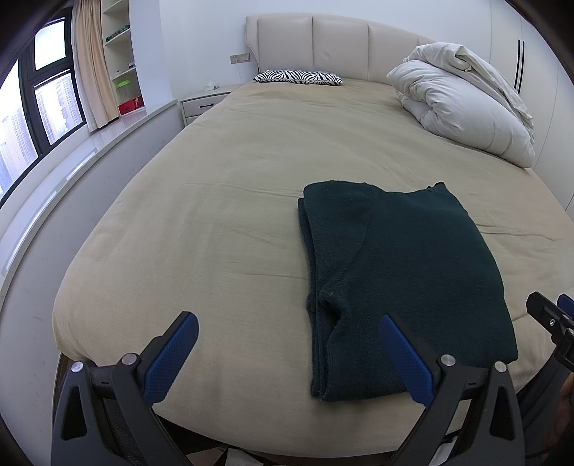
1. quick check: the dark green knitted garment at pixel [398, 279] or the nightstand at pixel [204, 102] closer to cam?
The dark green knitted garment
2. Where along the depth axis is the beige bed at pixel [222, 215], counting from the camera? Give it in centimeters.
26.6 cm
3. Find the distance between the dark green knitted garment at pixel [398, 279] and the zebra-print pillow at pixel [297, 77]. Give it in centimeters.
143.1 cm
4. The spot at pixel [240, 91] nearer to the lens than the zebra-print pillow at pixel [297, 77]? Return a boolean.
True
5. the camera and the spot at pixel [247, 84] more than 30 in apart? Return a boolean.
True
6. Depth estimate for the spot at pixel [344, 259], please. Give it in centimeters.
19.3 cm
